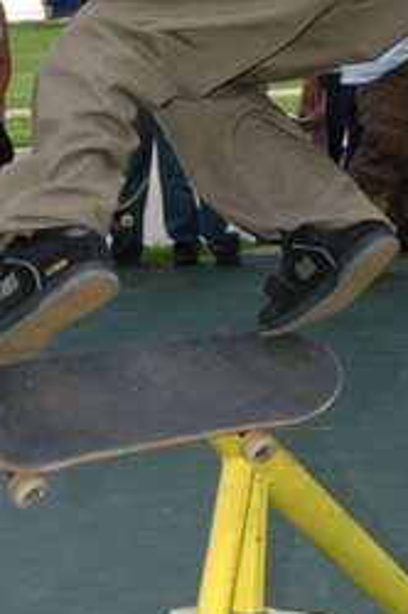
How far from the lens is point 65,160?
4035 mm

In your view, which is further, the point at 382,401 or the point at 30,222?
the point at 382,401

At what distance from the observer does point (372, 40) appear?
4404 mm

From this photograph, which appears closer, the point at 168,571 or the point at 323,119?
the point at 168,571

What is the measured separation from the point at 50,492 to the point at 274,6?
3.00 meters

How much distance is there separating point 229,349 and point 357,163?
21.5ft

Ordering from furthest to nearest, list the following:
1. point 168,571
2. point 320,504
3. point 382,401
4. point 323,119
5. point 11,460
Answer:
point 323,119
point 382,401
point 168,571
point 320,504
point 11,460

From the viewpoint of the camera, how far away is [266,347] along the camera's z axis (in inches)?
180

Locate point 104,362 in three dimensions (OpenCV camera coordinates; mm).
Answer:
(-191, 106, 4283)

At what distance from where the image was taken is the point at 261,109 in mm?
4613

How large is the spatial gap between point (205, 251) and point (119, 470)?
214 inches

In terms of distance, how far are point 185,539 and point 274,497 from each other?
172cm

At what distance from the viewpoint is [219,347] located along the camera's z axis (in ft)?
14.7

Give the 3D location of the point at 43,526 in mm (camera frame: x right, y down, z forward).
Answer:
(-467, 636, 6515)

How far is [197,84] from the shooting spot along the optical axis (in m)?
4.32

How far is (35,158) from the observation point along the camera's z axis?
4073 mm

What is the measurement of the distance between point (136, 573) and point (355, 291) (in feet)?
5.40

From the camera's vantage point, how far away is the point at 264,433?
438 cm

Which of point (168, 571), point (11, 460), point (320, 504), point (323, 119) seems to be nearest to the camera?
point (11, 460)

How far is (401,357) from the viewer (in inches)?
350

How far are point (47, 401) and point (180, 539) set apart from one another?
2261mm

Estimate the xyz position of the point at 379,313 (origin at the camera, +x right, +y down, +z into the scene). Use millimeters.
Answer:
(786, 27, 10000)
